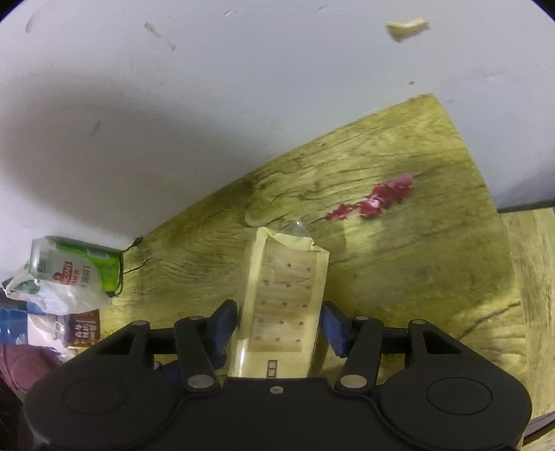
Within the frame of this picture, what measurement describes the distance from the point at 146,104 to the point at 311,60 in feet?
0.37

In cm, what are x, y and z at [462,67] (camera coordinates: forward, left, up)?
(12.4, -13.9, 13.3)

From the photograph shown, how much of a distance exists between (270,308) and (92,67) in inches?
7.02

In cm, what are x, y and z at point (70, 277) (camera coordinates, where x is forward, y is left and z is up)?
(29.2, 30.8, -4.9)

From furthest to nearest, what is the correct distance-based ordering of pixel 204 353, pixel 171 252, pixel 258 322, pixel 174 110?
pixel 171 252
pixel 174 110
pixel 258 322
pixel 204 353

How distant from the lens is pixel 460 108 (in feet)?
0.55

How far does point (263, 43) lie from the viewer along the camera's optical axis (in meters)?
0.12

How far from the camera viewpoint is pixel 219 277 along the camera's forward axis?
0.779 feet

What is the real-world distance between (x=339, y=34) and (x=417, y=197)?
115 millimetres

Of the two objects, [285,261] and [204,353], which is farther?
[285,261]

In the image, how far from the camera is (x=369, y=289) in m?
0.16

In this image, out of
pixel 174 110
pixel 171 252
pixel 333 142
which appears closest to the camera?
pixel 174 110

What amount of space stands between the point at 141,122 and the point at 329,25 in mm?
143

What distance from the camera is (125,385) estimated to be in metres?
0.05

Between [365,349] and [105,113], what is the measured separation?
8.12 inches

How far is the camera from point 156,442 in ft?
0.12

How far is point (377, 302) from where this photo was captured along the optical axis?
0.15 metres

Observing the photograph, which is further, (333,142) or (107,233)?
(107,233)

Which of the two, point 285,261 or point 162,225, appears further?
point 162,225

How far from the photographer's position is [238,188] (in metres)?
0.25

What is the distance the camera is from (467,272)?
126 millimetres

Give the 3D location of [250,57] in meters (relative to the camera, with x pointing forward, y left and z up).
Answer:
(0.126, 0.017, 0.112)

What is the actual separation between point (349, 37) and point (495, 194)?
1.361 ft
